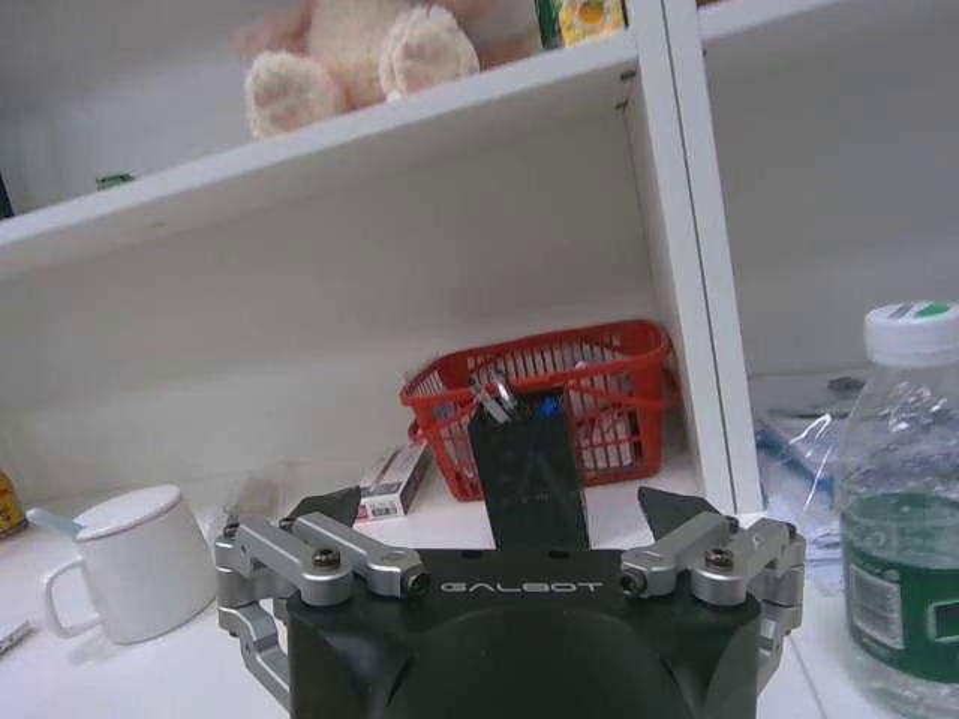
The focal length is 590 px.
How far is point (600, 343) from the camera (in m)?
0.639
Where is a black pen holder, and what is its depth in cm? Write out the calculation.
Pixel: (526, 457)
Edges: (482, 484), (575, 467)
Size in pixels = √((575 - 482)² + (484 - 467)²) = 95 px
Actual size ≈ 6.8 cm
Distance from the camera = focal length · actual size / size in pixels = 590 · 6.8 / 95 = 42.2 cm
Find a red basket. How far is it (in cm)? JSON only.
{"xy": [577, 391], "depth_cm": 47.7}
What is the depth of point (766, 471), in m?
0.436
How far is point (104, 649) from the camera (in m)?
0.451
